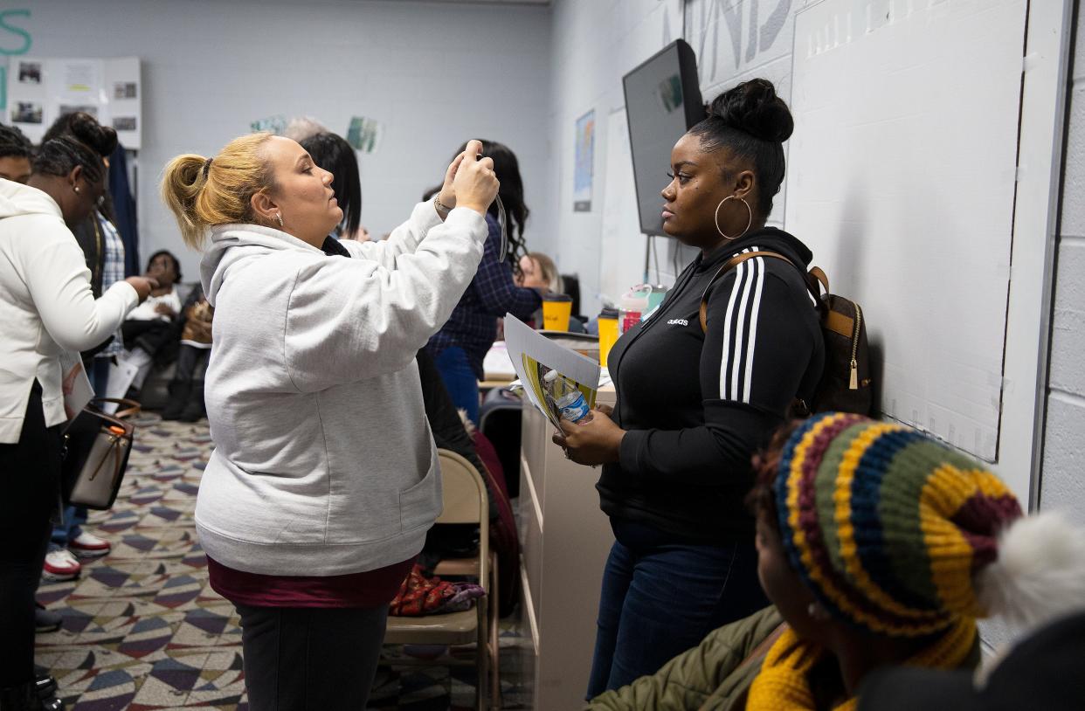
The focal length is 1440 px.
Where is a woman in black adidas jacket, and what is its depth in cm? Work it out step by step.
Position in the image: (702, 396)
Edge pixels: (641, 674), (763, 79)
Size in the image = √((763 - 641)² + (674 - 79)²) = 607 px
True size ≈ 105.7 cm
Depth = focal length · true size / size in the image = 1440 · 105.7 / 607 = 250.8 cm
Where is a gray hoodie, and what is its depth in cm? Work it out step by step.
Position in the image: (326, 395)
Edge pixels: (283, 575), (358, 242)
Size in the image = √((358 - 283)² + (575 - 242)²) = 341 px
True size ≈ 58.5 cm
Depth = focal length · true size / size in the image = 1440 · 58.5 / 341 = 247.0 cm
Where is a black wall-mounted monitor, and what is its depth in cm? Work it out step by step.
Position in the image: (659, 121)
Edge pixels: (644, 232), (673, 41)
Size in the image = √((673 - 644)² + (232 - 41)²) = 193 px
True size ≈ 57.4 cm
Depth = focal length · true size / size in the image = 1440 · 57.4 / 193 = 428.3 cm
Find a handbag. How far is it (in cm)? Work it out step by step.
Position in the image: (97, 454)
Edge pixels: (83, 505), (113, 397)
Size in the image = √((113 - 83)² + (505 - 397)²) = 112 px
True size ≈ 29.2 cm
Depth = focal length · true size / size in the image = 1440 · 29.2 / 112 = 375.4 cm
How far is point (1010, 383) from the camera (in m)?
2.264
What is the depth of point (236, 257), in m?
2.480
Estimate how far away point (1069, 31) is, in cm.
213.6
